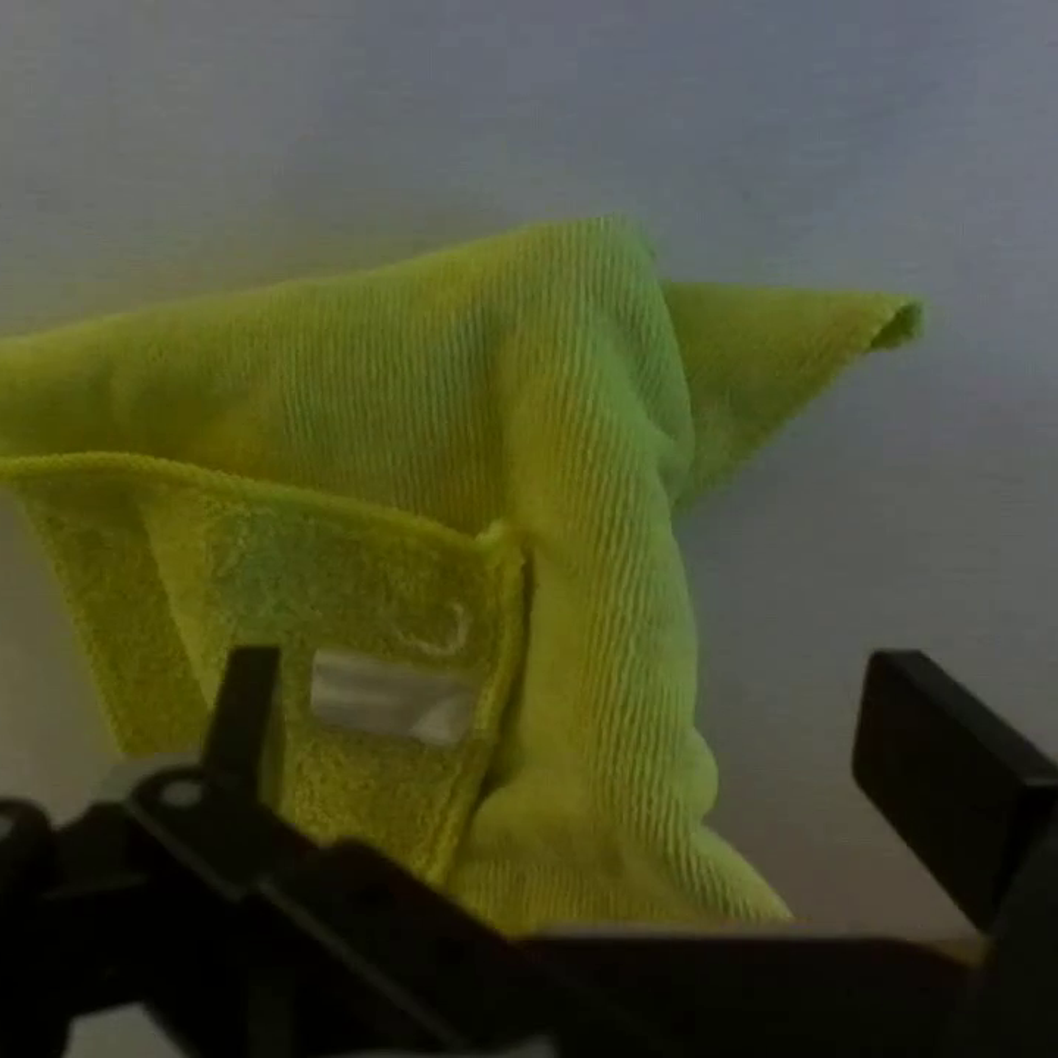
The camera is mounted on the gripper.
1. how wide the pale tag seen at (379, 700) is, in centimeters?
approx. 2 centimeters
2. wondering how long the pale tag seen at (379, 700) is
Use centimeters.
approx. 4 centimeters
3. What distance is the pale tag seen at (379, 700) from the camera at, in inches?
approx. 10 inches
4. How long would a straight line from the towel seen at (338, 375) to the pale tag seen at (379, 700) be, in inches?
approx. 3 inches
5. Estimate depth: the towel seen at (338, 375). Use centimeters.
approx. 25 centimeters
